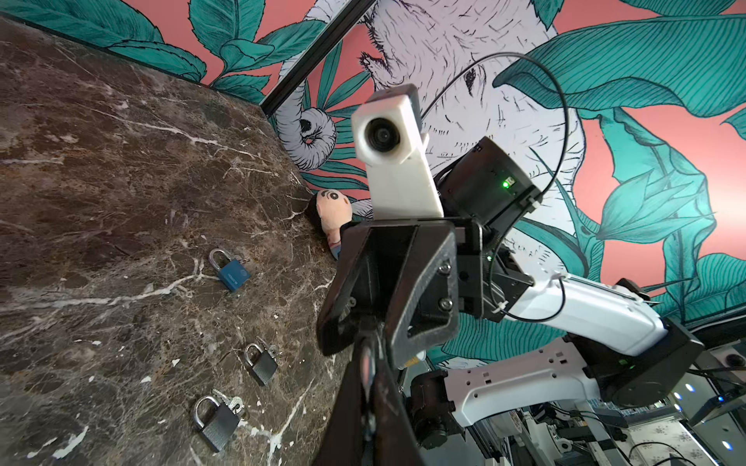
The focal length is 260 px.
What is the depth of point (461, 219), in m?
0.177
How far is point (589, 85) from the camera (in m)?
0.546
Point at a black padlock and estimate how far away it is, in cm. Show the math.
Location: (260, 366)
Edge pixels: (246, 347), (272, 377)
Size in the image = √((272 − 246)² + (377 − 347)²) = 40 px
Real size ≈ 5.2 cm
Depth = focal length × real size / size in the image = 260 × 5.2 / 40 = 33.8 cm
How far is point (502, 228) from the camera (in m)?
0.229
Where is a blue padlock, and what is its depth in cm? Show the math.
Location: (231, 274)
Edge pixels: (212, 250), (242, 284)
Size in the image = √((242 − 212)² + (284 − 250)²) = 45 px
Real size ≈ 6.7 cm
Depth = focal length × real size / size in the image = 260 × 6.7 / 45 = 38.7 cm
